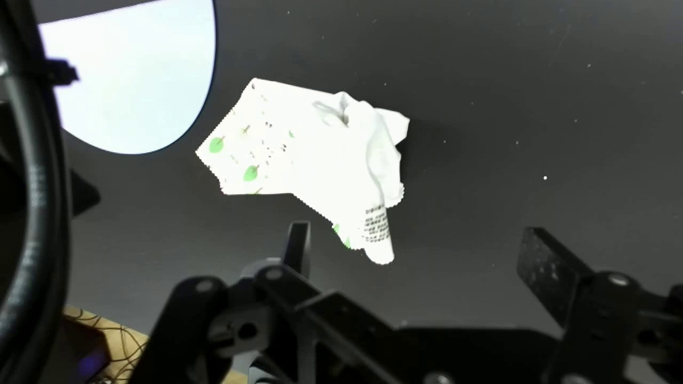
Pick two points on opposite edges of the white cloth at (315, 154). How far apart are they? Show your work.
Physical span ≈ 15.8 cm
Edges: (227, 114), (403, 195)
Span in the image = sqrt((403 - 227)^2 + (195 - 114)^2) = 194 px
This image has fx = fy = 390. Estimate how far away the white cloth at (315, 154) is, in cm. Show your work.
Distance from the camera = focal length * physical span / span in the image = 390 * 15.8 / 194 = 31.8 cm
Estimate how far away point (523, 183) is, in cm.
27.0
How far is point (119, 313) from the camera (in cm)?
51.7
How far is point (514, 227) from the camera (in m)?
0.286
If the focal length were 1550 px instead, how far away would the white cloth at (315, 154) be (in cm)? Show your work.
Distance from the camera = focal length * physical span / span in the image = 1550 * 15.8 / 194 = 126.2 cm
